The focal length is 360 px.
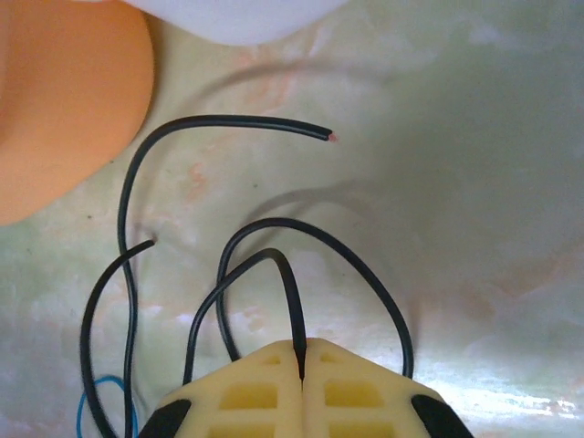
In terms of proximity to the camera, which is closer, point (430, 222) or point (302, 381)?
point (302, 381)

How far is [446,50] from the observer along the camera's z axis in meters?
0.101

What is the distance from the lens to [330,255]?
0.397ft

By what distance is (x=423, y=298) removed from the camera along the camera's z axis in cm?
11.0

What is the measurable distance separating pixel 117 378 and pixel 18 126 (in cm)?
12.7

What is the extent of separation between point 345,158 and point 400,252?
0.035 m

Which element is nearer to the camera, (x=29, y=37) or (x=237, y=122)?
(x=29, y=37)

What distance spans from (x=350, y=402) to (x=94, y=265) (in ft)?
0.474

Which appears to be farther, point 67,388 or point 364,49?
point 67,388

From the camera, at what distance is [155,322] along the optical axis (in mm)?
156

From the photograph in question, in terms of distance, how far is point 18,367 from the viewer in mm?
202

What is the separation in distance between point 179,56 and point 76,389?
17.3 cm

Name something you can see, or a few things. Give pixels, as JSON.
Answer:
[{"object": "black cable", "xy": [275, 224]}]

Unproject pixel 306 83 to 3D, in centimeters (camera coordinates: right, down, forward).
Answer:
(0.4, -4.6, 11.9)

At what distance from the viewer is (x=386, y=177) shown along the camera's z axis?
0.111m

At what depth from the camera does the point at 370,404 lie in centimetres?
7.1

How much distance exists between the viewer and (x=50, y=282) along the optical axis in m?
0.183

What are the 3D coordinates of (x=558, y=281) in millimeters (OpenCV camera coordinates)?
(72, 17, 96)
